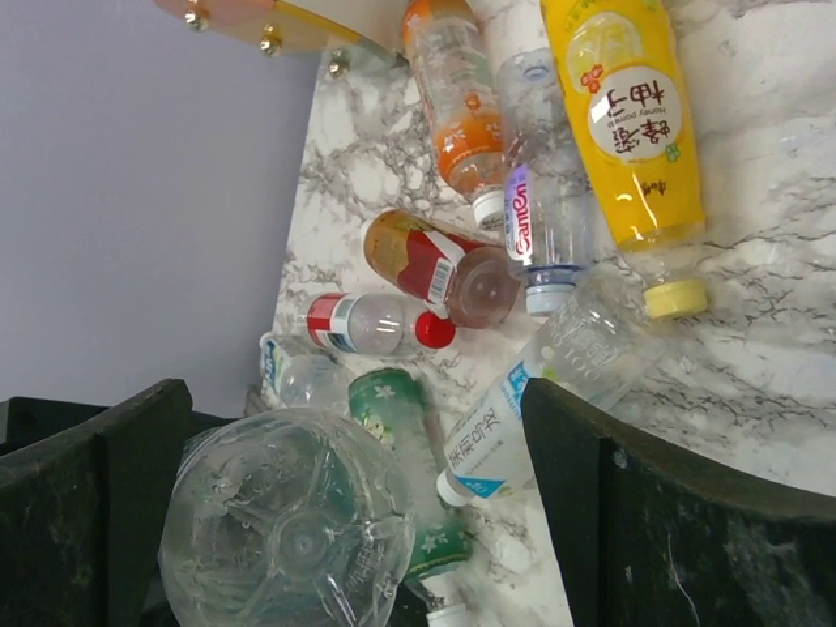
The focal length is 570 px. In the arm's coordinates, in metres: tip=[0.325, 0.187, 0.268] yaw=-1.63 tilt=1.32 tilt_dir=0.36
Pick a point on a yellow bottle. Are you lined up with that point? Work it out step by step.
Yellow bottle: at (611, 38)
Where the gripper would land if it went straight down: (786, 405)
Error right in the image: about -0.029 m
Error up in the image: about 0.204 m
Image right, in the arm's axes = (cos(yaw), sin(yaw)) = (cos(-1.63), sin(-1.63)) = (-0.059, -0.998)
Image up, in the arm's axes = (-sin(yaw), cos(yaw)) = (0.998, -0.059)
Move = error right * image right + error up * image up = -0.029 * (-0.059, -0.998) + 0.204 * (0.998, -0.059) = (0.205, 0.017) m
New position = tip + move = (0.325, 0.187) + (0.205, 0.017) = (0.530, 0.204) m
Length of the move = sqrt(0.205^2 + 0.017^2) = 0.206 m
Lined up (within 0.02 m)? 0.206 >= 0.02, so no
